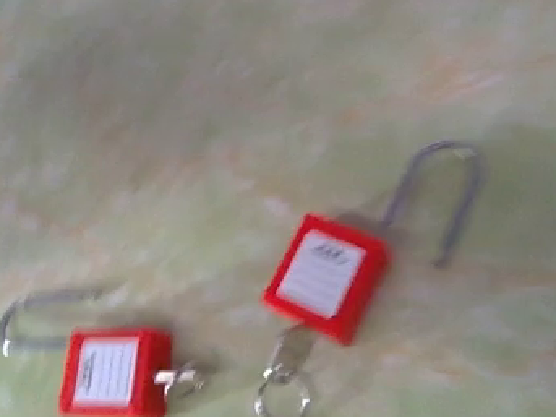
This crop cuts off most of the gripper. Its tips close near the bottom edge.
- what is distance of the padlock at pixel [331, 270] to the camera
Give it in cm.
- Roughly 26.4 cm
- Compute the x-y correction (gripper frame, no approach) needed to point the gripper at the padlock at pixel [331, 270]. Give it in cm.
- Right by 2.7 cm, down by 8.2 cm
